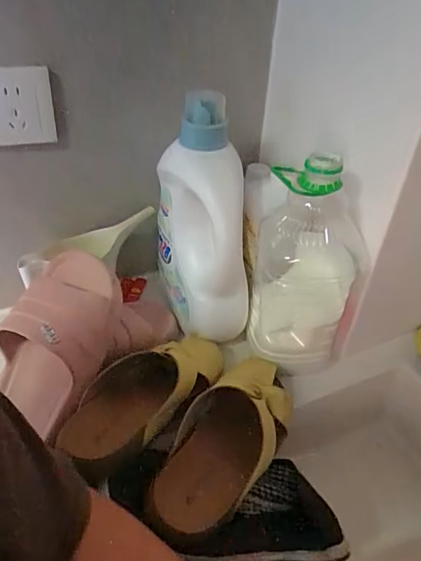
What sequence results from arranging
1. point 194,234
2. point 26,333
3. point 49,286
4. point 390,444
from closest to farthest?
point 26,333, point 49,286, point 194,234, point 390,444

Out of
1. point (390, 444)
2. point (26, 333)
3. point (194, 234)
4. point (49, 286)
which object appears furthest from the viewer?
point (390, 444)

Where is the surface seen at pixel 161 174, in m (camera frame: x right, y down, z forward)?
(-0.065, -0.141, 0.588)

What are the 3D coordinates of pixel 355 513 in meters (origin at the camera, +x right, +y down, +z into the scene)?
(0.204, 0.329, 0.629)

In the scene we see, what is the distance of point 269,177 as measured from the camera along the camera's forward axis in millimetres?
611

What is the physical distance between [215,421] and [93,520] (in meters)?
0.167

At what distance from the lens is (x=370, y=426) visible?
0.645 metres

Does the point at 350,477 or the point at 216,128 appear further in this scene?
the point at 350,477

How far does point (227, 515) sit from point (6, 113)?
0.497 m

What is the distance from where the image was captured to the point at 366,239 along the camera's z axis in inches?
20.43

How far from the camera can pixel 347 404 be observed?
25.12 inches

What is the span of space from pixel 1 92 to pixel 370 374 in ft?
1.959

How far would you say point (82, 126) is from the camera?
603mm

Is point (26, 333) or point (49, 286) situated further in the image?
point (49, 286)

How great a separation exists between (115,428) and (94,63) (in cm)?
38.6

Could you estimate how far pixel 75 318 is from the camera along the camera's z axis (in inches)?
19.35

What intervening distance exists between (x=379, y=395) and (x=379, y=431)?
0.054 m

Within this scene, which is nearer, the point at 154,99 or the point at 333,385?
the point at 154,99

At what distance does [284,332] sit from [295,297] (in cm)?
5.4

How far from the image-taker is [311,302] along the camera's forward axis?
1.772ft

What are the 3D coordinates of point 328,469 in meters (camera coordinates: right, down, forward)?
(0.168, 0.270, 0.634)

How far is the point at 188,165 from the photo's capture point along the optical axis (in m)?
0.561

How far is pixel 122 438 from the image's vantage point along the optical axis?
0.440 meters
